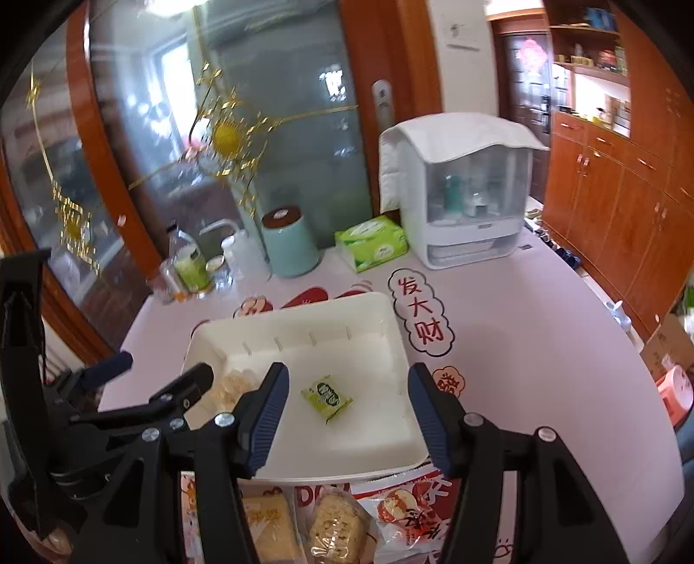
the bag at (231,383) camera distance - 36.7cm.
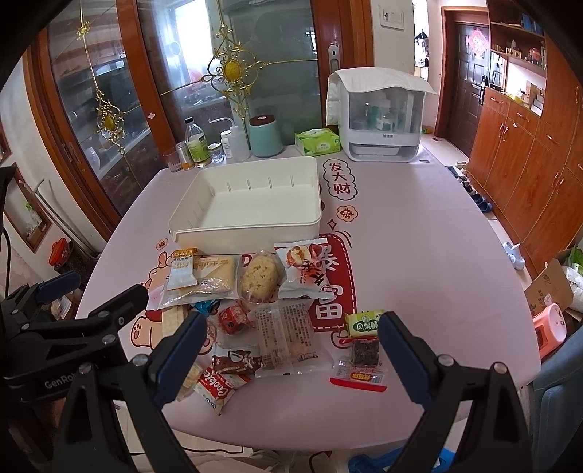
the red cookie pack at (218,387) camera distance - 27.1cm.
